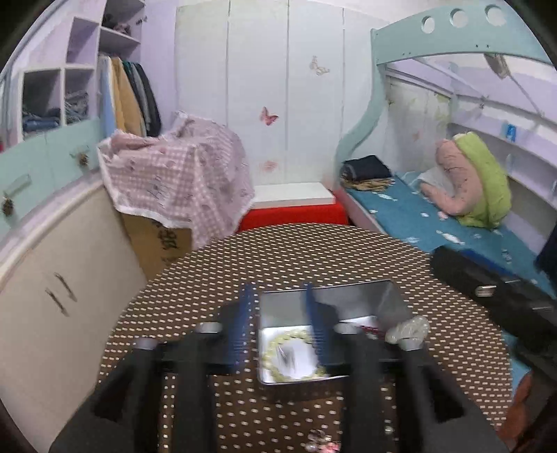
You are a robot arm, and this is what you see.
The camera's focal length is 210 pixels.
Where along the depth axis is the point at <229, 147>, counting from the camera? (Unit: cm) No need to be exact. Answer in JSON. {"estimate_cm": 108}
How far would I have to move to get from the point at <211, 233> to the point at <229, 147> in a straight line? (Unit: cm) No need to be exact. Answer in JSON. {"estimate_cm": 54}
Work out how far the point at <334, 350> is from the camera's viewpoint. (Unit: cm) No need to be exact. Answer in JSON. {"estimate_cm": 7}
